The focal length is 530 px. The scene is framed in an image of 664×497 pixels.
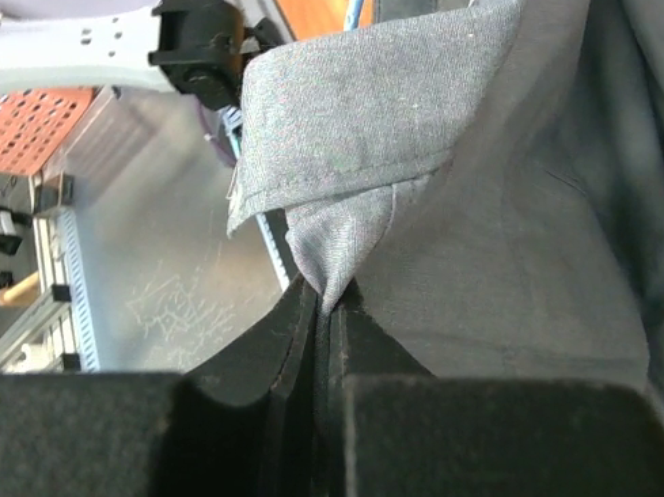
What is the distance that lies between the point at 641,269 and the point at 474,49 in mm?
253

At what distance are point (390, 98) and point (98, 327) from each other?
713 mm

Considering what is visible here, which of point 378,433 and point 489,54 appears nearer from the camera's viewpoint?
point 378,433

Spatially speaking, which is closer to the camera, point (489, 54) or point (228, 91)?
point (489, 54)

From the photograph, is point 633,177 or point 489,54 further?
point 633,177

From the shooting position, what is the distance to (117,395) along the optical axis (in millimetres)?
35

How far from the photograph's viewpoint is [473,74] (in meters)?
0.125

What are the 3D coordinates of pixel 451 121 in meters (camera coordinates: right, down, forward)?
(0.029, -0.031, 0.126)

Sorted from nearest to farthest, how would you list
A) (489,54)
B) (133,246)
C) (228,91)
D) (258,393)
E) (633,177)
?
(258,393) < (489,54) < (633,177) < (228,91) < (133,246)

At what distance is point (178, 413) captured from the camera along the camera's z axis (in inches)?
1.47

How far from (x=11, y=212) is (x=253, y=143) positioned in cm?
294.4

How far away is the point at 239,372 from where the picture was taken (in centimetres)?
8.1

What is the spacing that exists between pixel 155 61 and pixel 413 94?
0.391 metres

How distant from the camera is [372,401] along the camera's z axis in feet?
0.112

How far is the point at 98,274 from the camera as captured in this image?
761 millimetres

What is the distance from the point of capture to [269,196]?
12.9cm

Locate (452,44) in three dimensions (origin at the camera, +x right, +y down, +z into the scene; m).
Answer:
(0.029, -0.050, 0.125)

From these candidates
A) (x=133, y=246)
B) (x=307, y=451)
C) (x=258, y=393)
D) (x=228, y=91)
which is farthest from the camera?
(x=133, y=246)

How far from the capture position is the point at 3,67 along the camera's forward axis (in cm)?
46.0

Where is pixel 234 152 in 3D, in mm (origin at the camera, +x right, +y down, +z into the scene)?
(-113, -112, 614)

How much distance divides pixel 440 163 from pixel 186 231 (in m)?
0.556

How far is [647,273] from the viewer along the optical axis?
0.313 meters

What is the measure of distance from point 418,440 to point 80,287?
0.836 m
